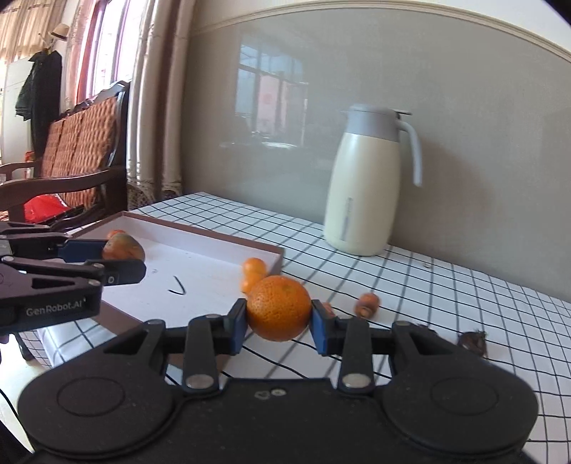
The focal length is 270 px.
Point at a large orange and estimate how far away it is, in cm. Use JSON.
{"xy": [278, 306], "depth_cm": 12.4}
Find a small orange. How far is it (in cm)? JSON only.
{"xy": [252, 265], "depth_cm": 35.7}
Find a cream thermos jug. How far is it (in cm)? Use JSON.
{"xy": [365, 177], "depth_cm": 42.4}
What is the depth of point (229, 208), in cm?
66.2
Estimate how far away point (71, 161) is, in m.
1.010
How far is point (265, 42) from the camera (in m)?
0.560
